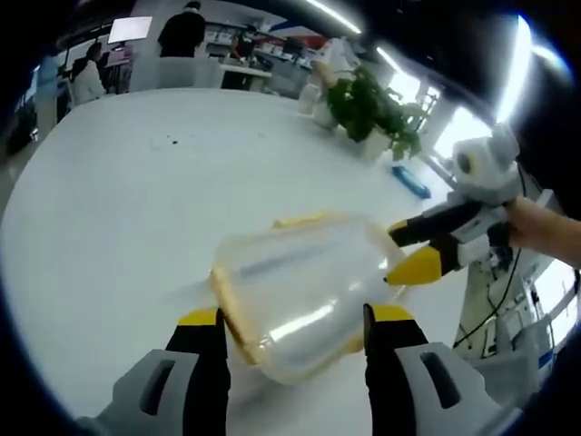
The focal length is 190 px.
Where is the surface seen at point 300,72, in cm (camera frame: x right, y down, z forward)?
(8.2, -326.8, 340.4)

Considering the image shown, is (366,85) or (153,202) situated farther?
(366,85)

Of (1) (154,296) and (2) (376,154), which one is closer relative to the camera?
(1) (154,296)

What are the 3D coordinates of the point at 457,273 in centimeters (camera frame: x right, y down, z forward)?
(41.6, 14.2, 35.0)

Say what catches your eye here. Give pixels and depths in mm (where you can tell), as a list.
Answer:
- clear plastic food container (304,286)
- potted green plant (372,109): 478 mm
- white table (136,209): 179 mm

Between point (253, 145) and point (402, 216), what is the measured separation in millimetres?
381

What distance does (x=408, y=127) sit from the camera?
50.9 cm

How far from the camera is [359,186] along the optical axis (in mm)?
432

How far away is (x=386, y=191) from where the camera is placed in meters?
0.485

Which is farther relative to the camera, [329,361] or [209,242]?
[209,242]

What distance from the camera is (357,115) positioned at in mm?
522

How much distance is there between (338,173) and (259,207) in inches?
9.60

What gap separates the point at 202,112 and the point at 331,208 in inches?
17.90

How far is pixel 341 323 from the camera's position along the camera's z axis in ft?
0.537

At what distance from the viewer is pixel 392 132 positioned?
1.717ft

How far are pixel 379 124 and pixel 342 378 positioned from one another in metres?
0.620

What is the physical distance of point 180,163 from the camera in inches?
10.36

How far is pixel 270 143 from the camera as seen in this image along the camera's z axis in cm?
42.4
